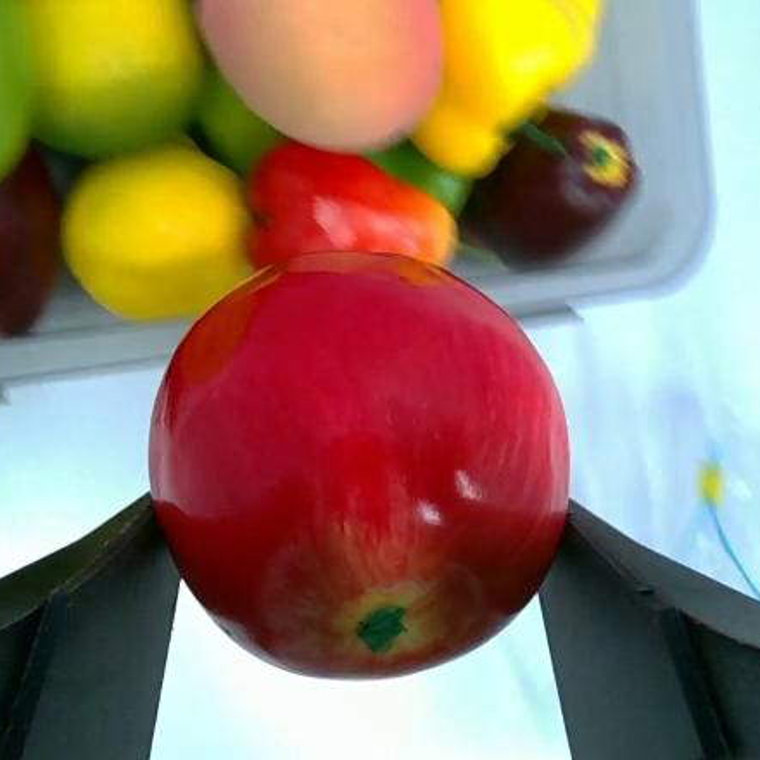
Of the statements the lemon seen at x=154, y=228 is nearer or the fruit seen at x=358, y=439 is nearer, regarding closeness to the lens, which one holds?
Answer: The fruit is nearer
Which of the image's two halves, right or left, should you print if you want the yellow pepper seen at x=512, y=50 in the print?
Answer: Right
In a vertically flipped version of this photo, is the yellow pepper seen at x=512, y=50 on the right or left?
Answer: Right
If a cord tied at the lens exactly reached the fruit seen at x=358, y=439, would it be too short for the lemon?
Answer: Yes
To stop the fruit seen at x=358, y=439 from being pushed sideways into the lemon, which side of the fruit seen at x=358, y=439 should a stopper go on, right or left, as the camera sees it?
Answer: Left
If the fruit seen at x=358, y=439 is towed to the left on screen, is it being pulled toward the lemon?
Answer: Yes
